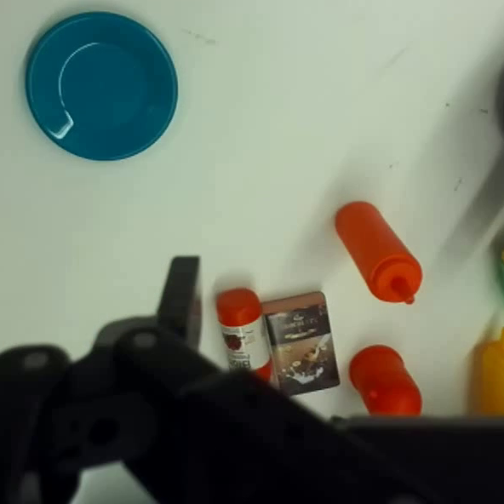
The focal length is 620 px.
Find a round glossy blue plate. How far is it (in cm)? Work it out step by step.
Position in the image: (100, 68)
Endpoints: (25, 86), (176, 86)
Apparent size = 176 - 25 = 151 px
Actual size: about 9.8 cm
Depth = focal length * actual size / apparent size = 620 * 9.8 / 151 = 40.2 cm
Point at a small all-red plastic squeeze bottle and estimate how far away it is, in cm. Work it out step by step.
Position in the image: (388, 266)
Endpoints: (359, 269), (398, 238)
Apparent size = sqrt((398 - 359)^2 + (269 - 238)^2) = 50 px
Actual size: about 3.2 cm
Depth = focal length * actual size / apparent size = 620 * 3.2 / 50 = 39.7 cm
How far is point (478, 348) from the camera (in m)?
0.522
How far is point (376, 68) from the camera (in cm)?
43.8
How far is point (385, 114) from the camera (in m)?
0.449
